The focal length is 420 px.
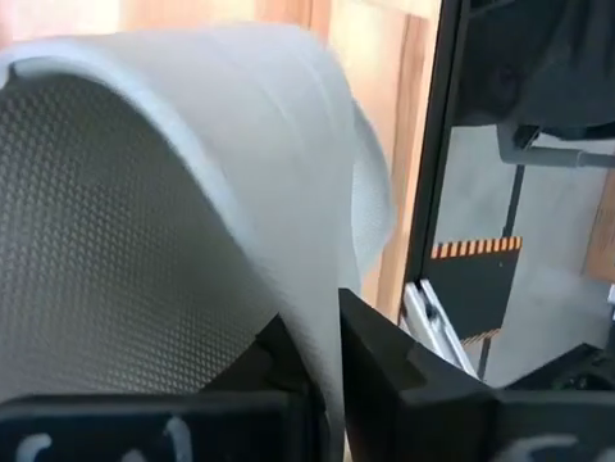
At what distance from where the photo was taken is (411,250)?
0.222 metres

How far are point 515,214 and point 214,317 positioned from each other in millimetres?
2088

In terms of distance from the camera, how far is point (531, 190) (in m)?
1.990

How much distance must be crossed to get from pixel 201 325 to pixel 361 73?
120 mm

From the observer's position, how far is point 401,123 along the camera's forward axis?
0.641ft

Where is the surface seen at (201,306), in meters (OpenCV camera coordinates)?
(-0.033, 0.024, 0.129)

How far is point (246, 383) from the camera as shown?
0.060 meters

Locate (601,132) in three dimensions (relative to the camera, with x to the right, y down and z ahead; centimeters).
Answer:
(44.2, -14.8, 64.9)

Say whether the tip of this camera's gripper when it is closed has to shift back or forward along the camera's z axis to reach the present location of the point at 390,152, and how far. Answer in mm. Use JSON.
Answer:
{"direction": "forward", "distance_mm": 86}

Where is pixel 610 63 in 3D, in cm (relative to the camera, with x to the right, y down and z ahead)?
(36.2, -20.1, 51.8)

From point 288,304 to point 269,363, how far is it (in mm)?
11

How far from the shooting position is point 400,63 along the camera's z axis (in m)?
0.186

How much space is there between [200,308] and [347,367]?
0.064 meters

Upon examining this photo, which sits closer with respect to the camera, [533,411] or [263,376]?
[533,411]

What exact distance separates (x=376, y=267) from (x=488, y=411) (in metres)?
0.173

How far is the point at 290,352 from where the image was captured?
0.230 ft

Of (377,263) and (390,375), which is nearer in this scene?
(390,375)

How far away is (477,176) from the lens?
171.3cm

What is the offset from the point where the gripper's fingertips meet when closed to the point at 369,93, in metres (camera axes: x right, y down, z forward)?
(0.023, -0.079, 0.071)

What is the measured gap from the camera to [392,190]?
203 mm

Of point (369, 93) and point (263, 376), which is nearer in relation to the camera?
point (263, 376)

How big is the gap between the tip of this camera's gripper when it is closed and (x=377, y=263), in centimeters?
10.5

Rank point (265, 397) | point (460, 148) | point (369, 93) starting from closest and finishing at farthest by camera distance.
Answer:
point (265, 397), point (369, 93), point (460, 148)

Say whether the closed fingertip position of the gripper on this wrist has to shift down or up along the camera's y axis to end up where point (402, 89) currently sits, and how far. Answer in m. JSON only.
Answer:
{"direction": "up", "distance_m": 0.084}

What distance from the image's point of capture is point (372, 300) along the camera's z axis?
0.213 m

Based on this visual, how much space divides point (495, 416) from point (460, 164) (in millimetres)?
1704

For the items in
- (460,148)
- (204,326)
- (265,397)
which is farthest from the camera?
(460,148)
